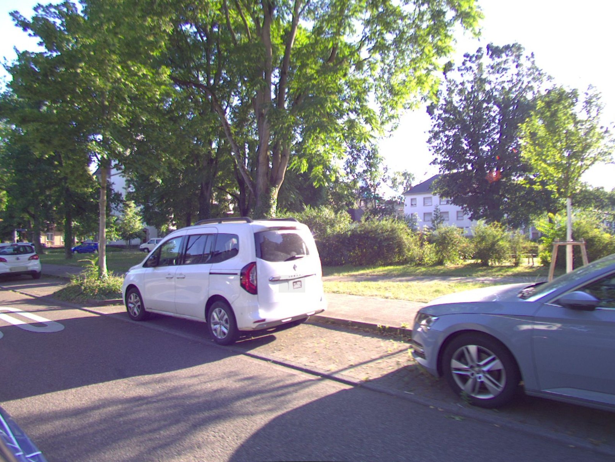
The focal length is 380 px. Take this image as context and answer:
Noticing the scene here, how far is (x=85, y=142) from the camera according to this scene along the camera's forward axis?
11146mm

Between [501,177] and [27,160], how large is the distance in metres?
51.4

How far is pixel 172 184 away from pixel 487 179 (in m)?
45.8

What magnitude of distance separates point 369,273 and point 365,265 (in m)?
2.57

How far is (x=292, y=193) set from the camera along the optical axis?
2424 cm

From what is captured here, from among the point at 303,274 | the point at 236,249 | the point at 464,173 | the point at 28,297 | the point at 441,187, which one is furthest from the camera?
the point at 441,187

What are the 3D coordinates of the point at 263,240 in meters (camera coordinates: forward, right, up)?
(5.48, -0.64, -0.13)

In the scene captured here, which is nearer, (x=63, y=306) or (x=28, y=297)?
(x=63, y=306)

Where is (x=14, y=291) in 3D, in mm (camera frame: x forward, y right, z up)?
(12195, -9328, -1876)

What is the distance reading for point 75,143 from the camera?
414 inches

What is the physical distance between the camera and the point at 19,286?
523 inches

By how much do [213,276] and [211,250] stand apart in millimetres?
511

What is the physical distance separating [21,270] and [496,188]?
183ft

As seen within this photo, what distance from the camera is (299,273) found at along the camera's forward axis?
5751 mm

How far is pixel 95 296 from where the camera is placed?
9537 mm

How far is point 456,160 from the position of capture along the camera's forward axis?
50.8 metres

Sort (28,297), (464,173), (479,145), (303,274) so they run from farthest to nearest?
(464,173)
(479,145)
(28,297)
(303,274)

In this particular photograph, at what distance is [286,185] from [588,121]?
612 inches

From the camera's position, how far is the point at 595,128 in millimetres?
8686

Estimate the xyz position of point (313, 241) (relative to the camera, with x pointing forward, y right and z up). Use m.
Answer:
(6.34, 0.09, -0.16)

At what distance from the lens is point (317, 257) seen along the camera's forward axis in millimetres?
6307

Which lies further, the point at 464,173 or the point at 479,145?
the point at 464,173

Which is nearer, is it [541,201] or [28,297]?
[28,297]
